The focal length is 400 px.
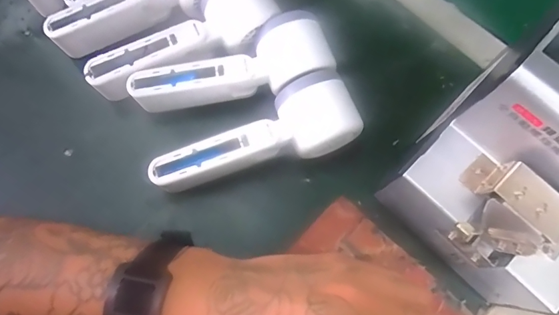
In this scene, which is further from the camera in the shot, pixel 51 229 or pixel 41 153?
pixel 41 153

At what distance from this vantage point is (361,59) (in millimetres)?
377

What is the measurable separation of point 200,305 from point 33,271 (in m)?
0.105

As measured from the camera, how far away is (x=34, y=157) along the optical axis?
1.066 ft

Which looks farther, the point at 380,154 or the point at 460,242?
the point at 380,154

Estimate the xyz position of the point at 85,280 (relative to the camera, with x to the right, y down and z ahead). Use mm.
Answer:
(-114, 72, 234)

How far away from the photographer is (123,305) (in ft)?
0.746

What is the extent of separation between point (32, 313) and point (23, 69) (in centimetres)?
21.6

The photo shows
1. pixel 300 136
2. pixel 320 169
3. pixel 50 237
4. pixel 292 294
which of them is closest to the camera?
pixel 292 294

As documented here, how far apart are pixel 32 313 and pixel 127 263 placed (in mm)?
64

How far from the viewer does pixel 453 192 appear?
0.862 ft

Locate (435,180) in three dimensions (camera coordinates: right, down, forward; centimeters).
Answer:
(10.2, 1.5, 26.5)

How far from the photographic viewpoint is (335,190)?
13.40 inches

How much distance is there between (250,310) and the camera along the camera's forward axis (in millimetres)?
220

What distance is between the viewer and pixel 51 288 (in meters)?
0.235

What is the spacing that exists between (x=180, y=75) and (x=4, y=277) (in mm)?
182

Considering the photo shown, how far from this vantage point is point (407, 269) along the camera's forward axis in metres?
0.285

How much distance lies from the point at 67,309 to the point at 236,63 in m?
0.206

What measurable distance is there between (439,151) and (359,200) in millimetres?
88

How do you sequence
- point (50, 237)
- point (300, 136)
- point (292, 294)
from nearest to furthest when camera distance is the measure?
point (292, 294), point (50, 237), point (300, 136)

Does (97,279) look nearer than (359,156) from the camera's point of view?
Yes

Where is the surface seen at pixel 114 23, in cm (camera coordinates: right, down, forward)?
(-13.9, -11.3, 33.3)

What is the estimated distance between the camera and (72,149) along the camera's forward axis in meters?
0.334
